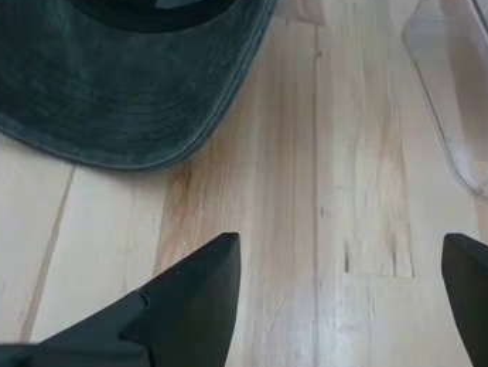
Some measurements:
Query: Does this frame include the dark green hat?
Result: yes
